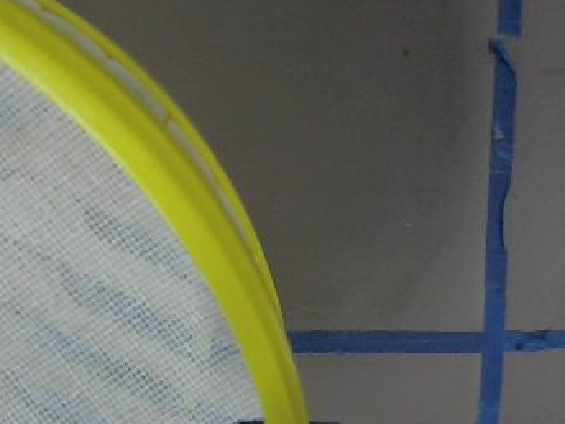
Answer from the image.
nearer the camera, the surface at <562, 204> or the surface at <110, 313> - The surface at <110, 313>
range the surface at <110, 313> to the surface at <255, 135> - 175 mm
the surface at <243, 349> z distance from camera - 130 mm
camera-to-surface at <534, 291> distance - 347 mm
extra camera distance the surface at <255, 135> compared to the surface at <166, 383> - 161 mm
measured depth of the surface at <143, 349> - 161 mm
